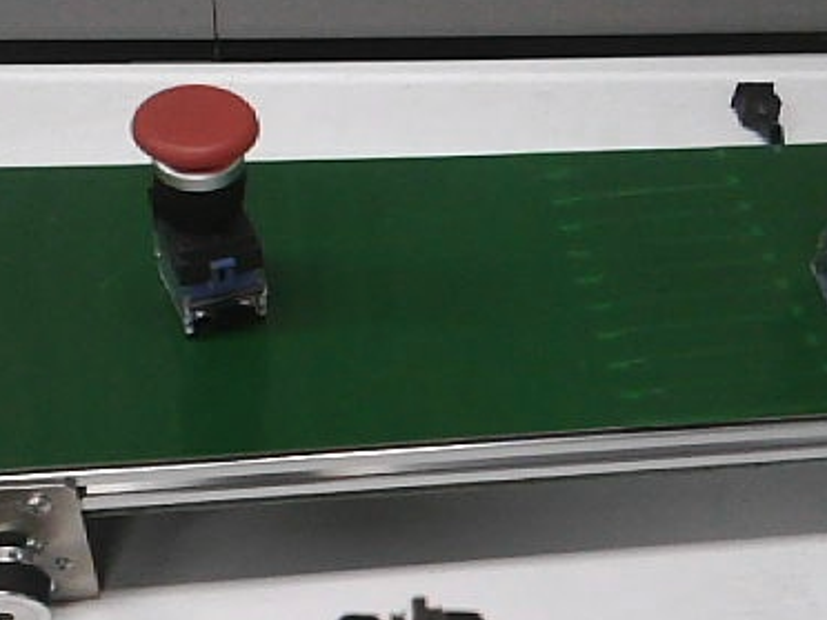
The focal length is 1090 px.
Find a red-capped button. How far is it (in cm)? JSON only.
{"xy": [192, 127], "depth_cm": 32.1}
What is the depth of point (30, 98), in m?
0.569
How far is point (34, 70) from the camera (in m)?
0.585
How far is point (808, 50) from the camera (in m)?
0.641
